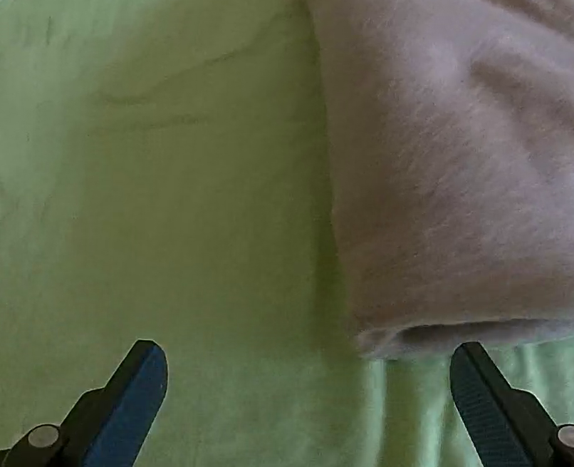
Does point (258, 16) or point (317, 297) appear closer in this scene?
point (317, 297)

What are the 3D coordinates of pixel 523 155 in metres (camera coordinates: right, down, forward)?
(0.099, -0.033, 0.166)

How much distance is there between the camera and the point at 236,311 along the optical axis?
18.3cm

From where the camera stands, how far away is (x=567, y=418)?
0.149 m

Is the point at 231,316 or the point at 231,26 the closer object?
the point at 231,316

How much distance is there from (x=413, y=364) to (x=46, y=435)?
138mm

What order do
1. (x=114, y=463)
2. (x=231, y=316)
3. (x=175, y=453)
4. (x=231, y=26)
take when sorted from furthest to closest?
(x=231, y=26), (x=231, y=316), (x=175, y=453), (x=114, y=463)

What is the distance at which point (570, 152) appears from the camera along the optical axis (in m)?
0.169

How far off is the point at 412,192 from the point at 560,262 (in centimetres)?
6.3

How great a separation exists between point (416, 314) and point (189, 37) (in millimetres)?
248

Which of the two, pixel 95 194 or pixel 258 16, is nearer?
pixel 95 194

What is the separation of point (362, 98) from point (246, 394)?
13.1cm

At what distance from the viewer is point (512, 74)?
0.192 metres

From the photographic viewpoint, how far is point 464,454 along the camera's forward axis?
0.475ft

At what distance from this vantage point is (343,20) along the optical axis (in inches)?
8.46

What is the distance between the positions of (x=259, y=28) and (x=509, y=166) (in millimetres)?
202

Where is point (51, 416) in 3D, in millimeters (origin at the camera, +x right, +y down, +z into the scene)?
(-105, 81, 165)

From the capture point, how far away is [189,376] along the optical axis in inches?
6.53

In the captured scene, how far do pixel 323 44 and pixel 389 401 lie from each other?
175mm

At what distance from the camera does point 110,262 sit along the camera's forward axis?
0.205 meters

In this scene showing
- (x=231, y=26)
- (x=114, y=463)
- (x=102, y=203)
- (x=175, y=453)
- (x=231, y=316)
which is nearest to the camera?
(x=114, y=463)

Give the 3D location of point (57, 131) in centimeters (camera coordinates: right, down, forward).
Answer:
(-14.9, -6.5, 25.4)

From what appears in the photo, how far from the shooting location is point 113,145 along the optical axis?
0.245 meters
